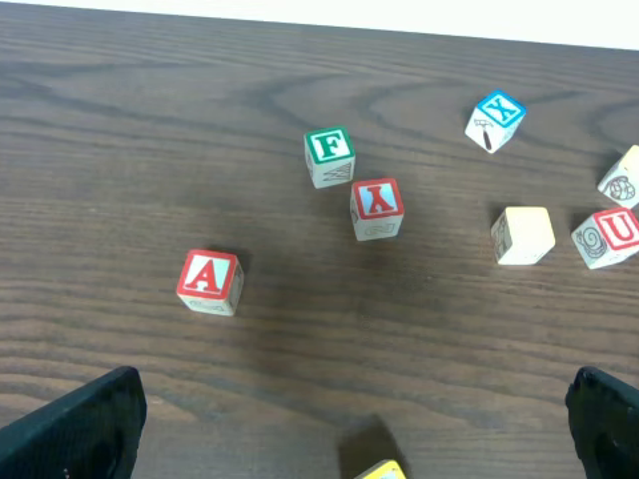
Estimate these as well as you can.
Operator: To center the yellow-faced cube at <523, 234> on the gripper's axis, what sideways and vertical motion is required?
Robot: right by 4.4 in, then down by 2.0 in
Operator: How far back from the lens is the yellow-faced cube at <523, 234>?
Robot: 11.2 in
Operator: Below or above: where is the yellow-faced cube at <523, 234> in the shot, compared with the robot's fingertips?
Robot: above
